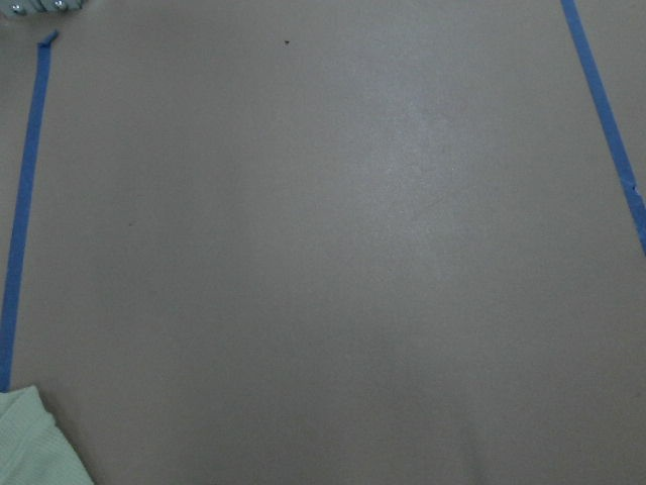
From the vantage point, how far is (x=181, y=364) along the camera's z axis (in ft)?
0.895

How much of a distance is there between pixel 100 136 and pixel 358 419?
257mm

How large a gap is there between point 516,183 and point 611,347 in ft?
0.372

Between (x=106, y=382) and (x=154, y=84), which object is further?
(x=154, y=84)

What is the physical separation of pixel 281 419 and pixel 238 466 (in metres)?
0.033

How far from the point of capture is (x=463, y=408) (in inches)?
10.27

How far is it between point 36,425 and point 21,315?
0.221 feet

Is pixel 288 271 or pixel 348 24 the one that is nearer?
pixel 288 271

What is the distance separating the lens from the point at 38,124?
0.334m

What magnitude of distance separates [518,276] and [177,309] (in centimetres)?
20.9

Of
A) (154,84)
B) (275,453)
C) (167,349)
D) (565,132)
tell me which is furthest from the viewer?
(154,84)

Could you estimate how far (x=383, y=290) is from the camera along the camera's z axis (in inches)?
11.19

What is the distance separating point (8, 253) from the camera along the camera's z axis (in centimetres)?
30.1

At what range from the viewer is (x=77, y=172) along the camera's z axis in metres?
0.320

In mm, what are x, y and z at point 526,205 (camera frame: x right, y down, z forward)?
(131, -23, 302)

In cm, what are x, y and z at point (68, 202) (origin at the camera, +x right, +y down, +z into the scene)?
(-17.1, -2.6, 31.2)

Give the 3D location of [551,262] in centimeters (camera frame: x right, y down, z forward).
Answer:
(14.0, 1.3, 28.8)

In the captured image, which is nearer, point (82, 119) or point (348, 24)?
point (82, 119)

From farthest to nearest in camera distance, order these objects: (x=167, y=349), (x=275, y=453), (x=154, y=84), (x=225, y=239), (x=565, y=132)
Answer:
(x=154, y=84) → (x=565, y=132) → (x=225, y=239) → (x=167, y=349) → (x=275, y=453)

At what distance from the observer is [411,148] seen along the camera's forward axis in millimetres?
319

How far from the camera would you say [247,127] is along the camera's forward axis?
0.327m

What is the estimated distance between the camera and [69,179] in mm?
318

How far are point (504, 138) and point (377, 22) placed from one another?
0.134 meters
